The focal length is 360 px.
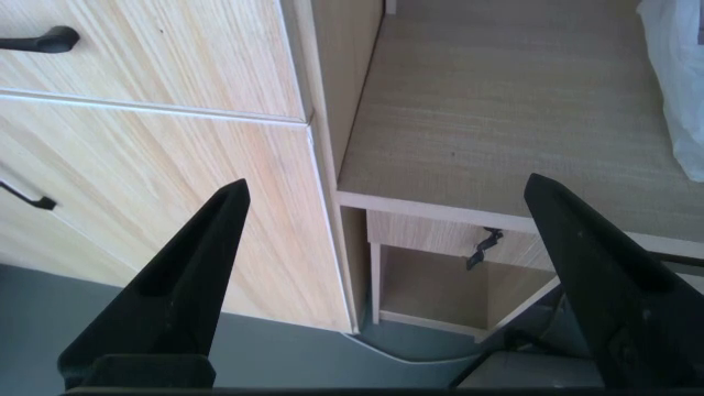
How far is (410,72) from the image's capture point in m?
0.47

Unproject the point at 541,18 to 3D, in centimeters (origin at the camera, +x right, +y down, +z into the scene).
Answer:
(28.3, -27.8, 52.5)

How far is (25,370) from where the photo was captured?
0.93 m

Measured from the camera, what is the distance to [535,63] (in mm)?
474

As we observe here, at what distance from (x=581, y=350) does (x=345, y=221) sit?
854mm

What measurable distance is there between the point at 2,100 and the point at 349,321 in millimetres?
673

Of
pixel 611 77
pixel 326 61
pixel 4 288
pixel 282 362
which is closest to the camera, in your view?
pixel 326 61

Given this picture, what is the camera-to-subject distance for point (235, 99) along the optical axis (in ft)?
0.89

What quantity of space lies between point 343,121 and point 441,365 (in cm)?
79.8

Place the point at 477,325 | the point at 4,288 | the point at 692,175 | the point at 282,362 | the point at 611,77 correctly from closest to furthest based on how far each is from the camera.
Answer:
1. the point at 692,175
2. the point at 611,77
3. the point at 477,325
4. the point at 282,362
5. the point at 4,288

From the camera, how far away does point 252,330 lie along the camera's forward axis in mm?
998

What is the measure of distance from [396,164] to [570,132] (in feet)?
0.68

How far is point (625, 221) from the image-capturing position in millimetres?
349

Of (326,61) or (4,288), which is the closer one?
(326,61)

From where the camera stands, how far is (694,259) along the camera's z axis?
1.369 ft

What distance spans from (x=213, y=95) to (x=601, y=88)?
45.9cm

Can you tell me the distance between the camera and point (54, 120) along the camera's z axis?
328 millimetres

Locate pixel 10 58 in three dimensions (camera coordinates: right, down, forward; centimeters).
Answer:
(-26.1, -11.2, 27.1)

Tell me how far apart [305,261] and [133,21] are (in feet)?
1.21

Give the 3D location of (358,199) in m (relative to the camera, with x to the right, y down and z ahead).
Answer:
(0.007, -0.005, 0.384)

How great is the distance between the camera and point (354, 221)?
1.679ft

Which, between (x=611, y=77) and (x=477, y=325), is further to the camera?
(x=477, y=325)
